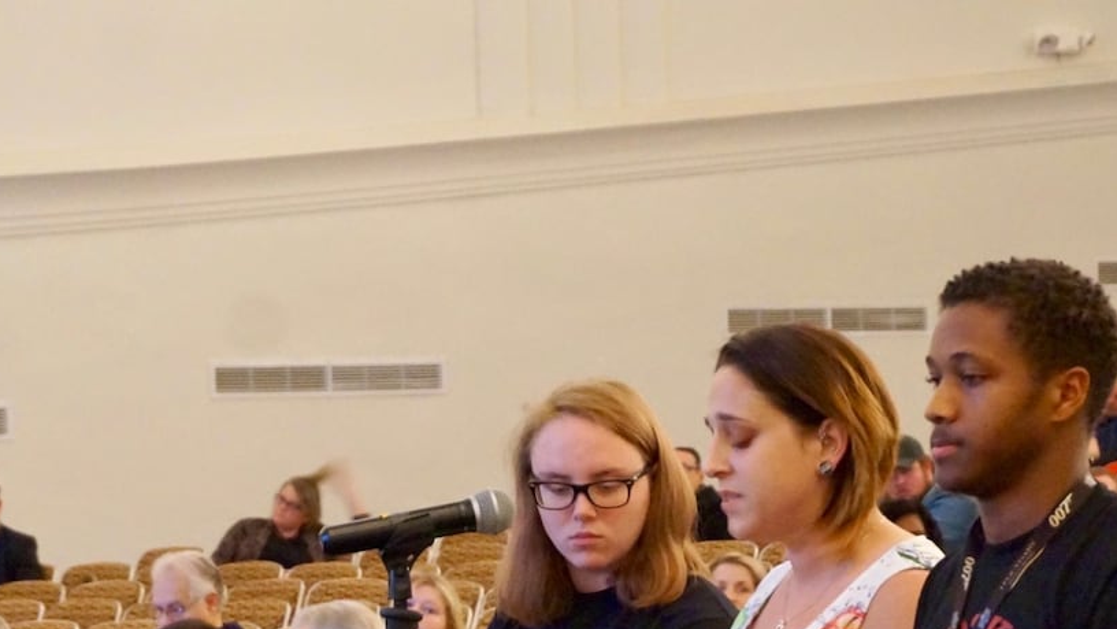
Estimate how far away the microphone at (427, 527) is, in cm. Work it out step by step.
Edges: (322, 551), (514, 508)
Physical size across the view ≈ 20.6 cm
Size in the image = sqrt((514 - 322)^2 + (551 - 508)^2) = 197 px
Focal length ≈ 2260 px
Distance = focal length * physical size / size in the image = 2260 * 20.6 / 197 = 236.3 cm
